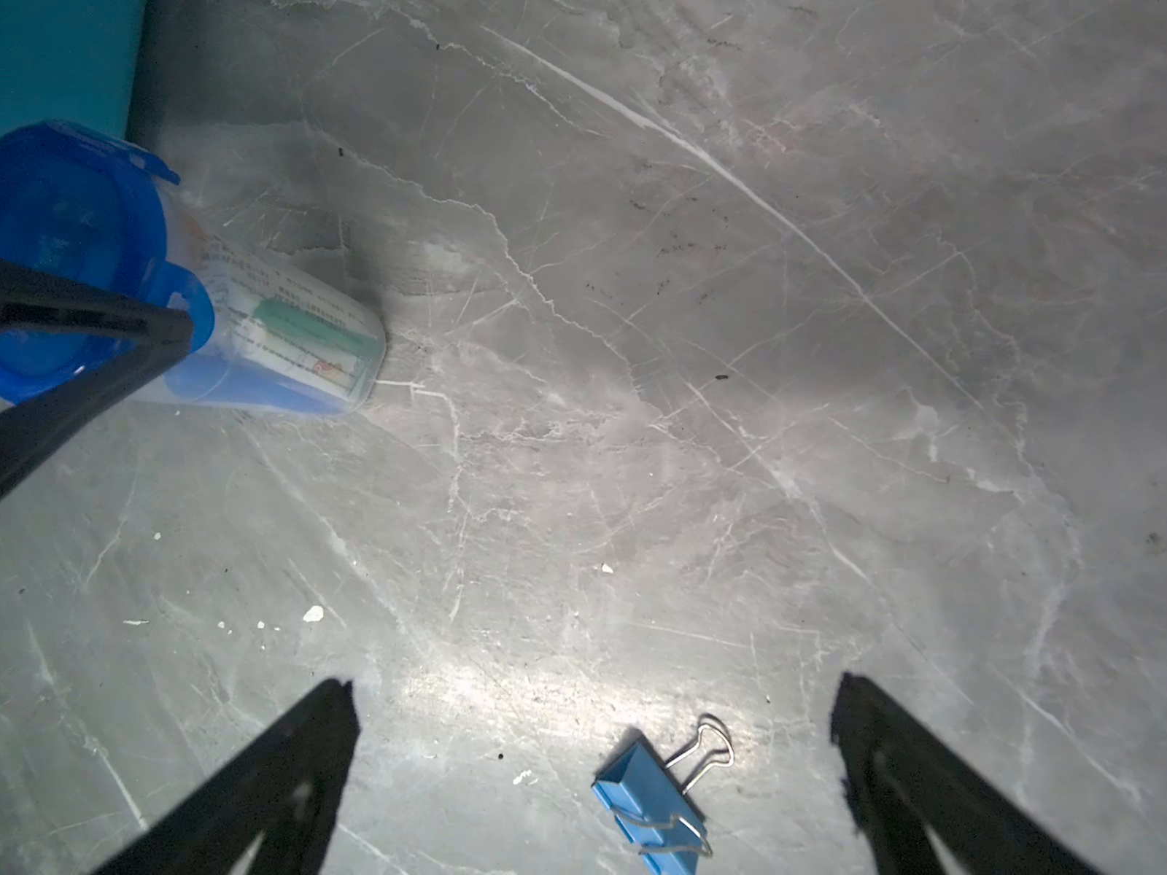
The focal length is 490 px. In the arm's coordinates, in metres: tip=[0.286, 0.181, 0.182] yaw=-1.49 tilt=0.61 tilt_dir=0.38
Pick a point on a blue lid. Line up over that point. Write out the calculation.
Blue lid: at (86, 250)
Where the gripper would land: (649, 559)
Gap right in the picture ≈ -0.162 m
Gap up in the picture ≈ 0.106 m
Picture right, in the arm's axes = (cos(yaw), sin(yaw)) = (cos(-1.49), sin(-1.49)) = (0.081, -0.997)
Picture up, in the arm's axes = (-sin(yaw), cos(yaw)) = (0.997, 0.081)
Move = gap right × picture right + gap up × picture up = -0.162 × (0.081, -0.997) + 0.106 × (0.997, 0.081) = (0.093, 0.170) m
Target = tip + move = (0.286, 0.181) + (0.093, 0.170) = (0.379, 0.351) m
Distance to move = √(0.093² + 0.170²) = 0.194 m
Already lined up (within 0.02 m)? 0.194 ≥ 0.02, so no
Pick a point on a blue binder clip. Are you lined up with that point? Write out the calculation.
Blue binder clip: at (655, 795)
Where the gripper would land: (649, 559)
Gap right in the picture ≈ 0.003 m
Gap up in the picture ≈ -0.103 m
Picture right, in the arm's axes = (cos(yaw), sin(yaw)) = (cos(-1.49), sin(-1.49)) = (0.081, -0.997)
Picture up, in the arm's axes = (-sin(yaw), cos(yaw)) = (0.997, 0.081)
Move = gap right × picture right + gap up × picture up = 0.003 × (0.081, -0.997) + (-0.103) × (0.997, 0.081) = (-0.102, -0.011) m
Target = tip + move = (0.286, 0.181) + (-0.102, -0.011) = (0.184, 0.170) m
Distance to move = √((-0.102)² + (-0.011)²) = 0.103 m
Lined up (within 0.02 m)? 0.103 ≥ 0.02, so no
